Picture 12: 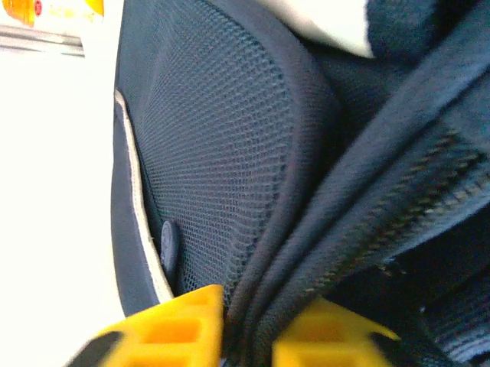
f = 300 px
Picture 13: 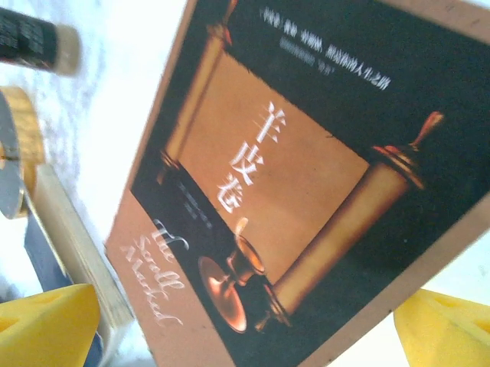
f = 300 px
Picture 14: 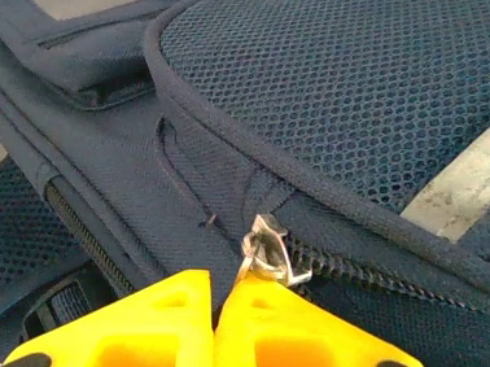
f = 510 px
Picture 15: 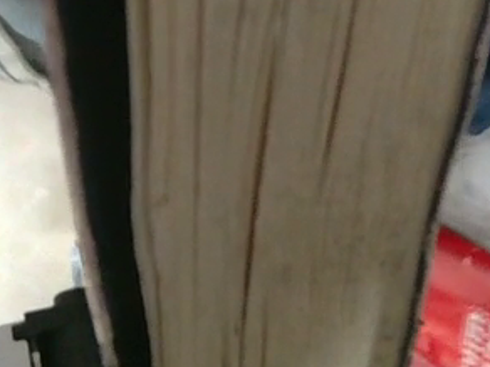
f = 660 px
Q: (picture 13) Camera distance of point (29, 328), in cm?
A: 6.6
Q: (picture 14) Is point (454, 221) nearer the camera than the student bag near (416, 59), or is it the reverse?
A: point (454, 221)
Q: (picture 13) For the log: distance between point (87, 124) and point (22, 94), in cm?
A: 14.3
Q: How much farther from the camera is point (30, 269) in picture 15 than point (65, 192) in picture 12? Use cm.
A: 23.2
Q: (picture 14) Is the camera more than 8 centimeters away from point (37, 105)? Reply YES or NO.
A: YES.
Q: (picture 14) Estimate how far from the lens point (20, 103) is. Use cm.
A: 19.9
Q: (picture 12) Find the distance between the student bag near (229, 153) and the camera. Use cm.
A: 10.8
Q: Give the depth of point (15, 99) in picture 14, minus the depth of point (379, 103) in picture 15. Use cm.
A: 14.7
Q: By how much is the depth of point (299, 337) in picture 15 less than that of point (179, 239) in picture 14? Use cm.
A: 9.4
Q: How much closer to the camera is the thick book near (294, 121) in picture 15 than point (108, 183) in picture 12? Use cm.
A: 53.9
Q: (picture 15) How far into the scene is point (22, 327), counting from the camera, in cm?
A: 44.5
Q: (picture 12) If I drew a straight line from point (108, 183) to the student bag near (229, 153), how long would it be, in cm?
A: 55.1
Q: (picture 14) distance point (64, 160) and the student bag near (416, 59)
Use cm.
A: 12.4
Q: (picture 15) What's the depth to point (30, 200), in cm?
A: 74.0
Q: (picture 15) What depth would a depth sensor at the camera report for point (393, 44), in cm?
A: 5.2
